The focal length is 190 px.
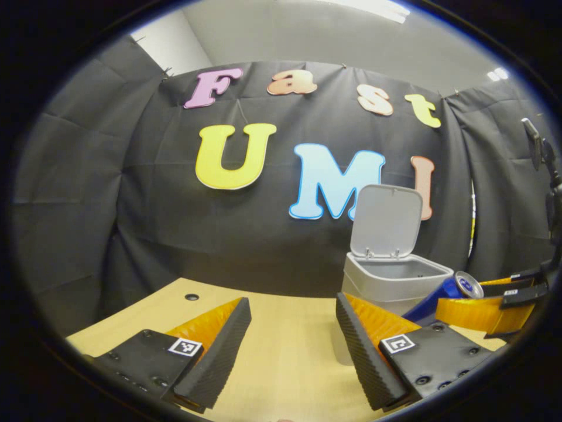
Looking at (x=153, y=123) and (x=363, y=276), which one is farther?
(x=153, y=123)

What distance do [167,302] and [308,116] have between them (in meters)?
1.060

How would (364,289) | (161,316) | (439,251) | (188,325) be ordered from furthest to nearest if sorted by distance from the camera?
(439,251) → (161,316) → (364,289) → (188,325)

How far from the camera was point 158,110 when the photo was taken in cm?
75.6

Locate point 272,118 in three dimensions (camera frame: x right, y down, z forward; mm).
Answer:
(-43, -476, 758)

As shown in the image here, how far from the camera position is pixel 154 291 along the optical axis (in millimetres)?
737

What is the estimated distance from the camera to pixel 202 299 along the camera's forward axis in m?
0.616

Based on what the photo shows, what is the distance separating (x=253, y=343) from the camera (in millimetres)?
397

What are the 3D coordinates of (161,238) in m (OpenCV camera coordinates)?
(-0.560, 0.141, 0.738)

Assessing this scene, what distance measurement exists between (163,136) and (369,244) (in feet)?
3.405

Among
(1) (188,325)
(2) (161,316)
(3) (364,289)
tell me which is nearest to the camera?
(1) (188,325)

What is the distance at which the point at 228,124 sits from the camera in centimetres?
75.7

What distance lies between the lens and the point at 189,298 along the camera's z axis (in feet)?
1.994

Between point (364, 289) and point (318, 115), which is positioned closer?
point (364, 289)

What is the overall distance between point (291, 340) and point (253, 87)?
1.219m

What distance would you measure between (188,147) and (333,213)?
2.379 feet

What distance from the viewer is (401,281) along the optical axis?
0.253 metres

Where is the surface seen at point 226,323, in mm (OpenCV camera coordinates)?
(-36, 80, 95)

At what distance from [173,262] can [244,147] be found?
0.670 metres

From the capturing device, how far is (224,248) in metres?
0.733

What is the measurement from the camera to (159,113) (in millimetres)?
755

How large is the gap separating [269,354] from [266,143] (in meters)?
0.841

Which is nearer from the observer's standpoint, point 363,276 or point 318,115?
point 363,276
